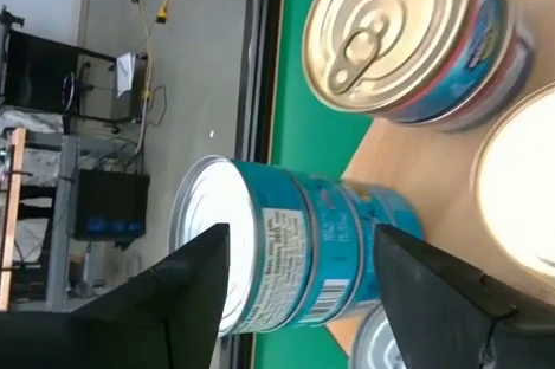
If the fingertips moved straight toward the silver-lidded tin at <376, 364> and could travel 200 mm, would they reach it? Answer yes or no. Yes.
Vertically in the image, from the silver-lidded tin at <376, 364> to the silver lid at <387, 10>: up or down? Up.
Give the horizontal direction the silver lid at <387, 10> has to move in to be centred in the image. Left.
Moving forward 200 mm, would the gripper's fingertips go farther than the silver lid at <387, 10>? Answer yes or no. Yes.
